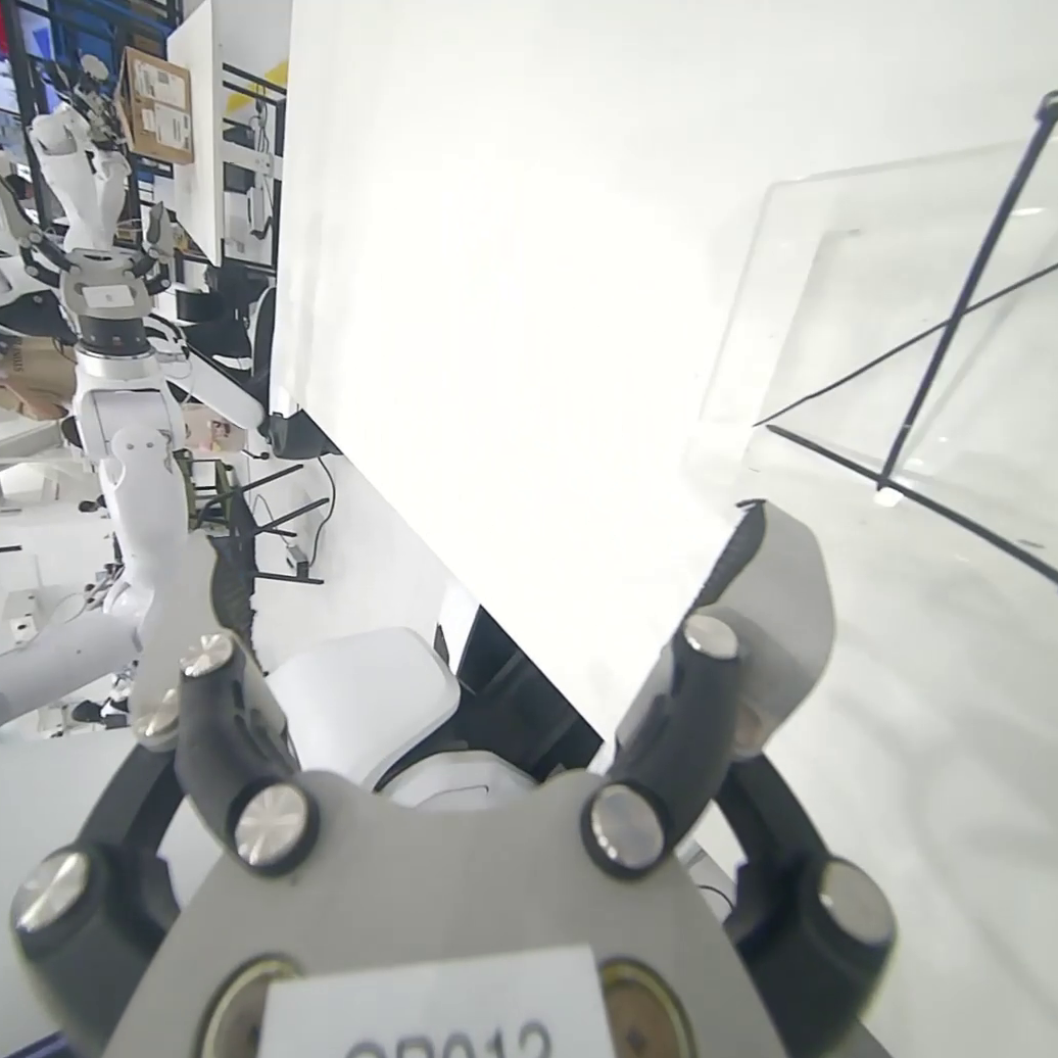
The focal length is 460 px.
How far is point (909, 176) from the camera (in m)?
0.143
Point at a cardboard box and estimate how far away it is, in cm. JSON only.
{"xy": [152, 87], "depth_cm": 131.0}
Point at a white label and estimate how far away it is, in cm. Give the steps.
Pixel: (528, 1012)
Edge pixels: (265, 1010), (604, 1010)
Span in pixels = 604 − 265 = 339 px
Physical span ≈ 3.2 cm
Distance = focal length × physical span ÷ span in pixels = 460 × 3.2 ÷ 339 = 4.3 cm
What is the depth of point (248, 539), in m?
2.407
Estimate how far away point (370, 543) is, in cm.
212.4
